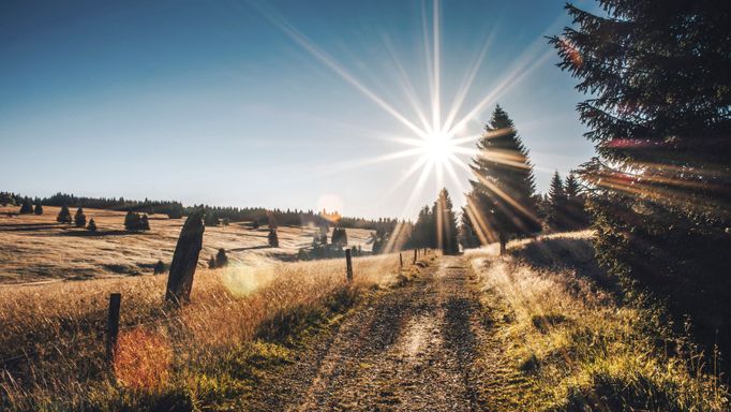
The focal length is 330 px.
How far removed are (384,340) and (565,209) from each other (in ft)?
152

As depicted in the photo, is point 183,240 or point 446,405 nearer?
point 446,405

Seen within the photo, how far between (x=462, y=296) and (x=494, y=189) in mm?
18031

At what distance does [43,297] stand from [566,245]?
2547 centimetres

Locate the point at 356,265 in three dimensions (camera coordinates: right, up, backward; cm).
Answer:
(-53, -348, -1947)

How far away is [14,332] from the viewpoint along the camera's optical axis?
703 centimetres

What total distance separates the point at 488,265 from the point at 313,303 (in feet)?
46.7

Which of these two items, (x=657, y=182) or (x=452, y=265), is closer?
(x=657, y=182)

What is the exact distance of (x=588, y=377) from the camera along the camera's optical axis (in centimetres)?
398

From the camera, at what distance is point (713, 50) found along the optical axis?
4621mm

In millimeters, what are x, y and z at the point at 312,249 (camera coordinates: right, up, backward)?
(-9766, -7991, -61219)

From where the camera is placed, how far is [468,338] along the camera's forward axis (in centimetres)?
703

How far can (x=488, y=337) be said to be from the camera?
7070 mm

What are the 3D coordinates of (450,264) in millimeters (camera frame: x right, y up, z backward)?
(6522, -4471, -25453)

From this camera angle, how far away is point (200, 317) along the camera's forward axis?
6922mm

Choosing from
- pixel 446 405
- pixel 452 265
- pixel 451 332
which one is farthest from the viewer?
pixel 452 265

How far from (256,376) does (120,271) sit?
36.6 m

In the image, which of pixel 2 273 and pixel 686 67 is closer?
pixel 686 67

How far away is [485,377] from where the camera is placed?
513 centimetres

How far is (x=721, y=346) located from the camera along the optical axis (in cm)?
455

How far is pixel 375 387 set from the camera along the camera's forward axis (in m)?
4.87

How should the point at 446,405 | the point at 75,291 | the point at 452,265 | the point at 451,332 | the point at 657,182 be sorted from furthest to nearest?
1. the point at 452,265
2. the point at 75,291
3. the point at 451,332
4. the point at 657,182
5. the point at 446,405

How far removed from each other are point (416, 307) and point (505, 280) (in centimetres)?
445
